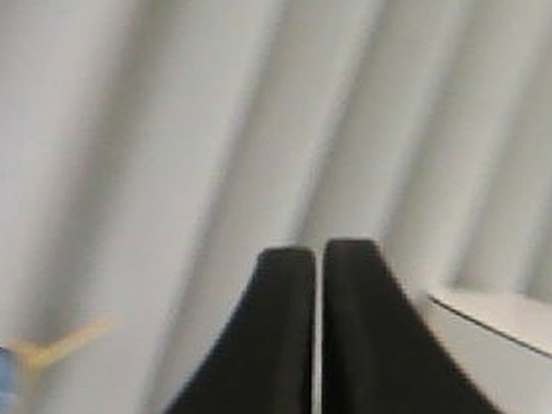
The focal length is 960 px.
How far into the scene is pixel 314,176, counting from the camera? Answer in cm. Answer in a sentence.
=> That's 91 cm.
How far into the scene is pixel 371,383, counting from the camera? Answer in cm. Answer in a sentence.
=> That's 8 cm.
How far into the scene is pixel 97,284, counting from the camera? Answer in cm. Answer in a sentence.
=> That's 82 cm.
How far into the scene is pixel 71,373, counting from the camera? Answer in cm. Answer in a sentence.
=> That's 82 cm.
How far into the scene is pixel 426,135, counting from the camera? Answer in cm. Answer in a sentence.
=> That's 101 cm.
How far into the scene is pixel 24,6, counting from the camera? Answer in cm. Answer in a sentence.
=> That's 68 cm.
